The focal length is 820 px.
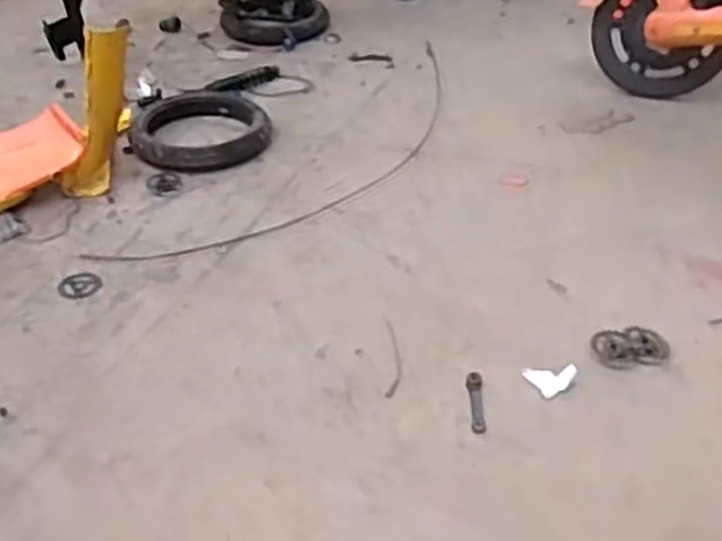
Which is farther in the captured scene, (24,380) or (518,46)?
(518,46)

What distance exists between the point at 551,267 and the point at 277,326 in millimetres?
586

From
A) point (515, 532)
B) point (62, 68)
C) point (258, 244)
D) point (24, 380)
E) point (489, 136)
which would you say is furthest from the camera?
point (62, 68)

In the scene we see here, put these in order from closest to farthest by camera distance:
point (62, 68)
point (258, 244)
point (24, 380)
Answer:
point (24, 380) → point (258, 244) → point (62, 68)

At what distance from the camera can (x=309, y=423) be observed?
133.7 cm

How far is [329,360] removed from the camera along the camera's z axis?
144.4 cm

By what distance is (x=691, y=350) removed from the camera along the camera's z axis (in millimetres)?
1485

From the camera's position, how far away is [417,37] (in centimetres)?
266.0

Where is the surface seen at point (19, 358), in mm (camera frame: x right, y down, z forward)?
(-628, 161, 1468)

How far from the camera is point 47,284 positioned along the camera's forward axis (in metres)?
1.631

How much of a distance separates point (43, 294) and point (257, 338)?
463mm

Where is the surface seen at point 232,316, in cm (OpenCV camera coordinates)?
(-24.7, 8.8, 155.2)

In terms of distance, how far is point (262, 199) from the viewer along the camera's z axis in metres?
1.880

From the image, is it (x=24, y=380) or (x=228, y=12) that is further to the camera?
(x=228, y=12)

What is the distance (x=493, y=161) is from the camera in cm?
203.7

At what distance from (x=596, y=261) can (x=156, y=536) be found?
1032mm

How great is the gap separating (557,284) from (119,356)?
0.856 m

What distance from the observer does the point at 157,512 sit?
121.3cm

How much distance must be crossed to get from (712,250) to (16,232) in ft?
4.935

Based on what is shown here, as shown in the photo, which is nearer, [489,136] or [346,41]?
[489,136]

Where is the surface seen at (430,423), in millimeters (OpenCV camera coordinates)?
(112, 252, 1338)

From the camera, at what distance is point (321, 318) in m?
1.530

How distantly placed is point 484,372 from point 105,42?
3.497 feet
